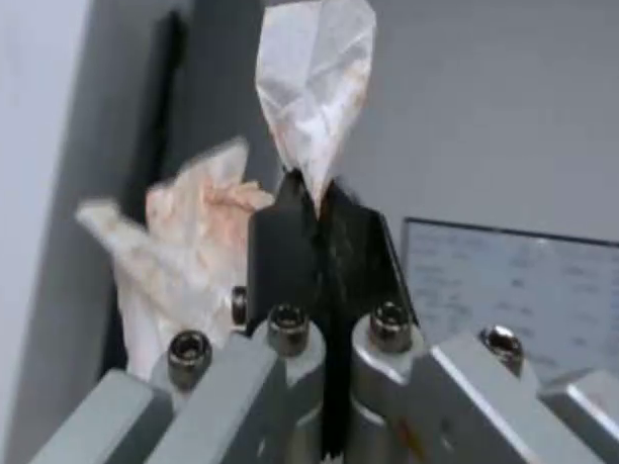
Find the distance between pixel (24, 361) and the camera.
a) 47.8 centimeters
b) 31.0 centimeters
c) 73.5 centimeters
c) 73.5 centimeters
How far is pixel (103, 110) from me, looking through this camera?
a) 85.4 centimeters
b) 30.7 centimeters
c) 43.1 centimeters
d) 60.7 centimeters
a) 85.4 centimeters
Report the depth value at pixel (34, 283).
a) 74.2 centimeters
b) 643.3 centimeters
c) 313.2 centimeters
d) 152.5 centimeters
a) 74.2 centimeters
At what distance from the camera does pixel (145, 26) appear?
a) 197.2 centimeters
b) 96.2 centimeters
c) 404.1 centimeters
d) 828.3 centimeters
b) 96.2 centimeters
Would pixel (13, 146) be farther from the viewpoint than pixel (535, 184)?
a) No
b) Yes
a) No
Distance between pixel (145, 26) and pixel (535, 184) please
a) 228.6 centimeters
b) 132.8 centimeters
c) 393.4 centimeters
a) 228.6 centimeters
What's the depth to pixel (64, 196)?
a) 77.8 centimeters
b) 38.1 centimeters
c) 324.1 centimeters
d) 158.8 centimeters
a) 77.8 centimeters
